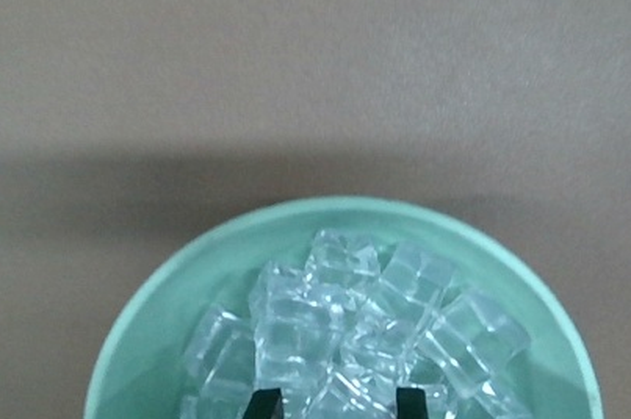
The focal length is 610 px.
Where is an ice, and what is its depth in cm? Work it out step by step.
Position in the image: (473, 340)
Edge pixels: (442, 370), (503, 309)
Span in pixels = sqrt((503 - 442)^2 + (370 - 309)^2) = 86 px
True span ≈ 2.6 cm
Distance = focal length * true span / span in pixels = 610 * 2.6 / 86 = 18.4 cm
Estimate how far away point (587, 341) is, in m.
0.21
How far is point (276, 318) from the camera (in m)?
0.18
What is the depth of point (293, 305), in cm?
18.0
